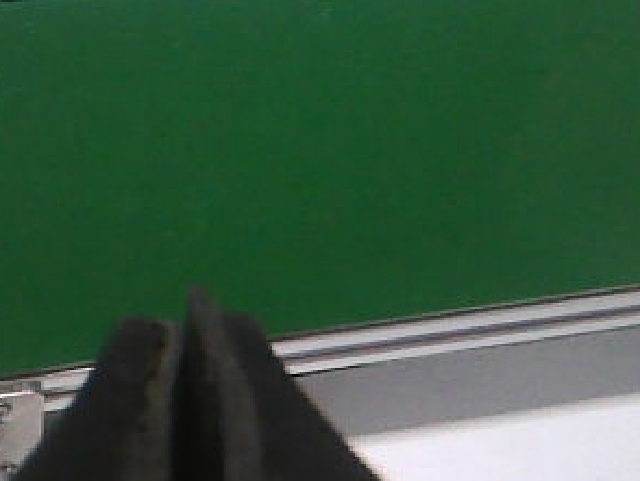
If I'm looking through this camera, how far away is the spot at (577, 434), in m?
0.382

Judge whether the spot at (155, 342) lies more than 0.2 m away from the camera.
no

What is the distance between the camera and the spot at (366, 144), in m?
0.352

How far does the spot at (33, 166) lie from the point of view of this shot, in m?
0.322

Which has the lower depth value, the spot at (625, 164) or the spot at (164, 445)?
spot at (164, 445)

